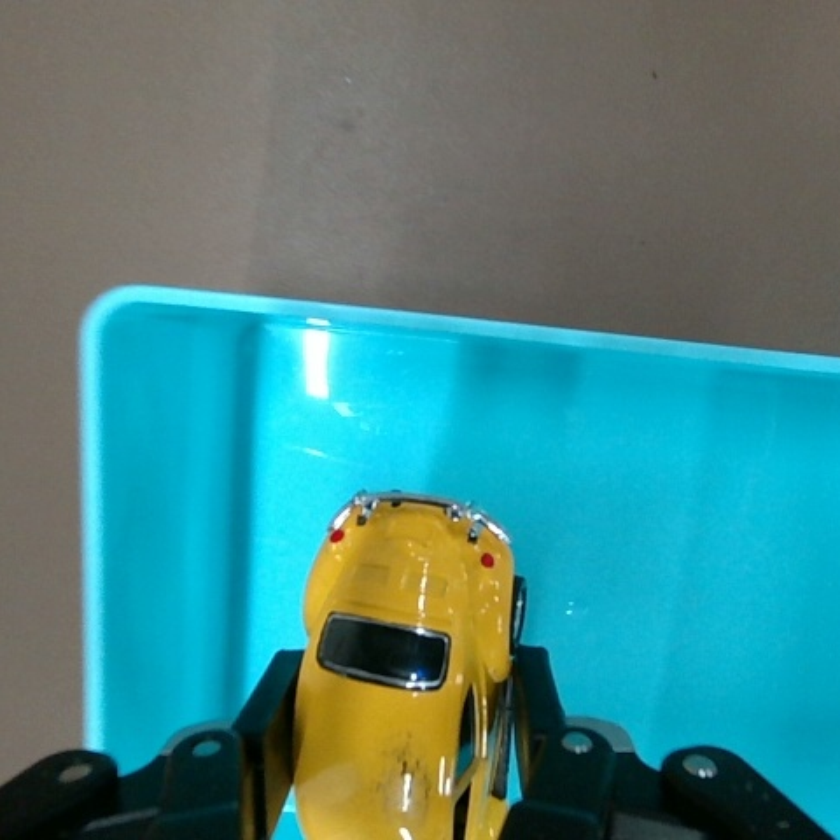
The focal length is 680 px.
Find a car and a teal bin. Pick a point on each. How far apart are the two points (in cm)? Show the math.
Car: pixel (413, 604), depth ≈ 12.6 cm
Teal bin: pixel (758, 538), depth ≈ 29.1 cm
Offset across the image ≈ 14.0 cm
Depth offset = 29.1 − 12.6 = 16.5 cm
Distance = √(offset across the image² + depth offset²) = √(14.0² + 16.5²) = 21.6 cm
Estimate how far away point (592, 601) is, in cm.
29.5
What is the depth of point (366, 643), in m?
0.124
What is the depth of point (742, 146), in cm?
26.4
